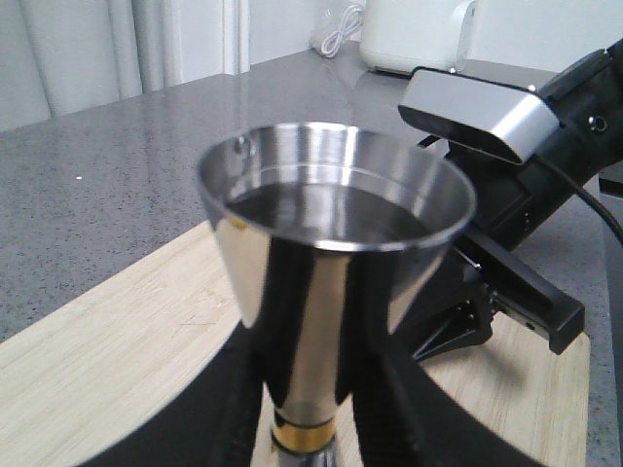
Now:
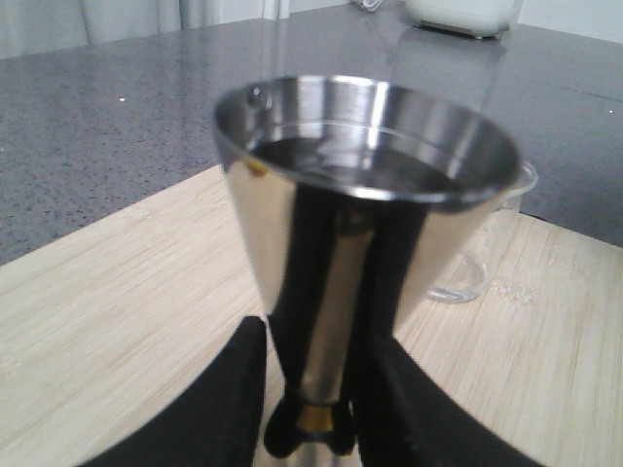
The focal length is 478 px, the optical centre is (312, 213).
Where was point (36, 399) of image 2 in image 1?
out of view
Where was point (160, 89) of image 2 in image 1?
[116, 162]
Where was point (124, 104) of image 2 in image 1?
[80, 183]
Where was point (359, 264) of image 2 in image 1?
moved
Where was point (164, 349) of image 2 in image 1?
[90, 445]
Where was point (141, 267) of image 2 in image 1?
[77, 363]
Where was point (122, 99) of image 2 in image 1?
[78, 178]
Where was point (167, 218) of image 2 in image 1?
[105, 310]
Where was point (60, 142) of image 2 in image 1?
[17, 230]
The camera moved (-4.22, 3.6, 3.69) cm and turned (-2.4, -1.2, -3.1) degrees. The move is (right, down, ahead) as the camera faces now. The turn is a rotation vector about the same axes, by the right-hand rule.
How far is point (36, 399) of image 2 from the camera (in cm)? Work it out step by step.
Same point in image 1: out of view, so can't triangulate
Depth by eye ≈ 15.7 cm
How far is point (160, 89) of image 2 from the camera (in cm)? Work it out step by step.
Same point in image 1: (116, 162)
Lens distortion: small
Without the rotation = (116, 162) rotated by (2.4, 1.2, 3.1) degrees = (130, 132)
Disparity in y = 132 - 89 = 43 px
Pixels from centre = 132 - 213 = -81 px
Depth = (focal length * move down - pixels from centre * move ahead) / disparity = (478 * 3.6 - (-81) * 3.69) / 43 = (1720.8 - (-298.89)) / 43 = 2019.69 / 43 = 47.0 cm
